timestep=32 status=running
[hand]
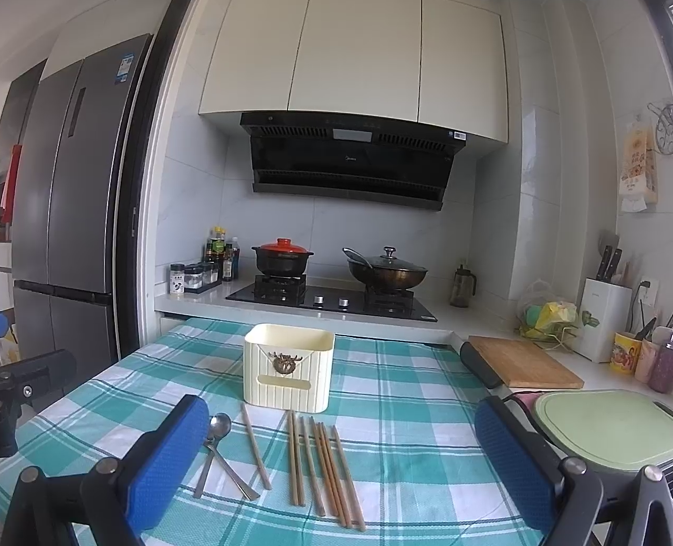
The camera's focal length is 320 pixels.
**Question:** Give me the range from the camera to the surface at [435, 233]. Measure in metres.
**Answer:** Approx. 1.525 meters.

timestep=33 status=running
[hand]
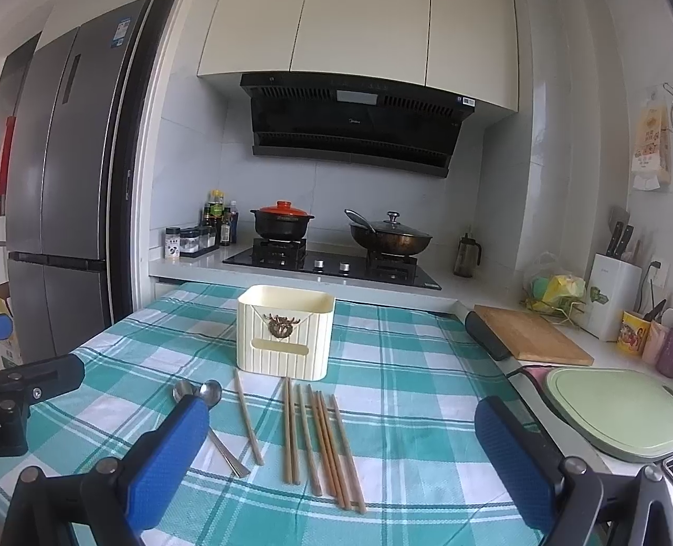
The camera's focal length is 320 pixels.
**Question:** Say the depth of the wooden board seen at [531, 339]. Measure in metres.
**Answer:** Approx. 0.608 meters.

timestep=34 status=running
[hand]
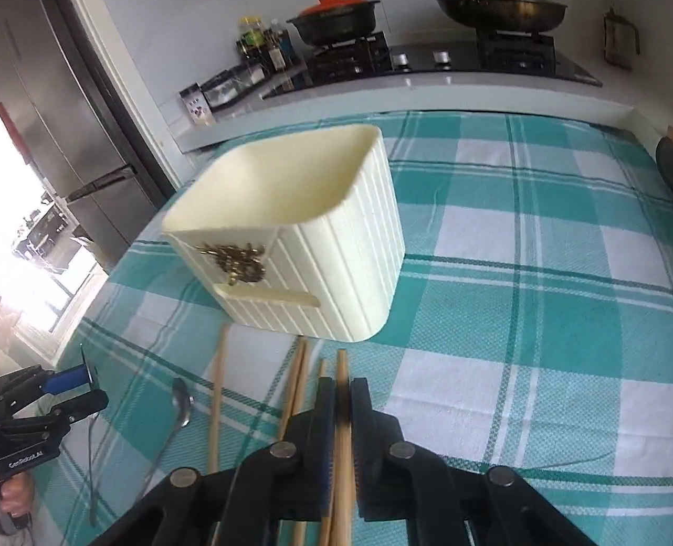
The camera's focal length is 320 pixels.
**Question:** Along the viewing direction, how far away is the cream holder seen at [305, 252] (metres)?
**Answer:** Approx. 0.181 meters.

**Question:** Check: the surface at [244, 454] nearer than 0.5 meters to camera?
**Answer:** Yes.

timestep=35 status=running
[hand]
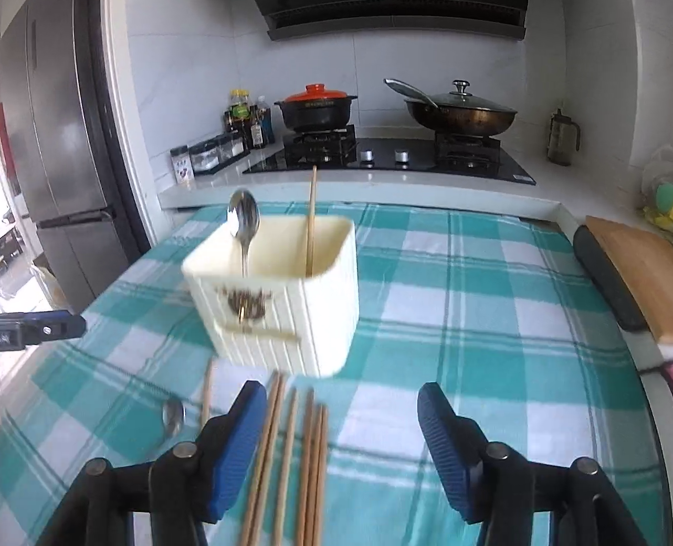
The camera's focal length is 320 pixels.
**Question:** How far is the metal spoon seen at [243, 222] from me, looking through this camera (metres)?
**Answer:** Approx. 0.371 meters.

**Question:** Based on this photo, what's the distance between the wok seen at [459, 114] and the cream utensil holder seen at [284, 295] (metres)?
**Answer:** Approx. 0.675 meters.

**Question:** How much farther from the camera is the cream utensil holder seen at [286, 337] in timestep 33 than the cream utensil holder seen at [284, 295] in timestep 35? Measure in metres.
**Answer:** 0.240 meters.

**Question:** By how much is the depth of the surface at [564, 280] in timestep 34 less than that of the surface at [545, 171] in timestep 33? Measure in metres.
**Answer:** 0.702 meters.

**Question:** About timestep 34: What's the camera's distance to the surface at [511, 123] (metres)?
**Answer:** Approx. 0.424 meters.

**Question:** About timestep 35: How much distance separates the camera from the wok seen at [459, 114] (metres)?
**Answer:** Approx. 0.680 meters.

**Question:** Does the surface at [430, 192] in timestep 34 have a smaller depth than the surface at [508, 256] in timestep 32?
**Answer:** Yes.

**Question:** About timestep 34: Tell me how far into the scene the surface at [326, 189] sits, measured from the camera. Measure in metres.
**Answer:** Approx. 0.277 meters.

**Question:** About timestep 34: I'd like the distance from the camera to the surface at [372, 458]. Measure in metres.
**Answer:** Approx. 0.076 meters.

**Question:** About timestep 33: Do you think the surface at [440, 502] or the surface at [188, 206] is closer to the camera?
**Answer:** The surface at [440, 502].

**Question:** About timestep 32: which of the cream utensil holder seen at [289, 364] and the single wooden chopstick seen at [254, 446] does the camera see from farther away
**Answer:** The cream utensil holder.

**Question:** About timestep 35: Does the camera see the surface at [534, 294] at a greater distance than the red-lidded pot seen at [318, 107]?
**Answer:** No.

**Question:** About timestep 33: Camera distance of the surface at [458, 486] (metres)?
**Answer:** Approx. 0.307 meters.

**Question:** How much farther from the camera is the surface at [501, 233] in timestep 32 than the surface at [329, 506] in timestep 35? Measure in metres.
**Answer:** 0.951 meters.

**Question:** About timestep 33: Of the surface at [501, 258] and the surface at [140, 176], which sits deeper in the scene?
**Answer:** The surface at [501, 258].

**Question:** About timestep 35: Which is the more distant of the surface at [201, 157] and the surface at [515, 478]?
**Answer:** The surface at [201, 157].

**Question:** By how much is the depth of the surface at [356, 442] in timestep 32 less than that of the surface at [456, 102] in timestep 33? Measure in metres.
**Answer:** 0.558 meters.

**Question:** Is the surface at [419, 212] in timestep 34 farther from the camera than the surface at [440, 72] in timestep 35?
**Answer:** No.

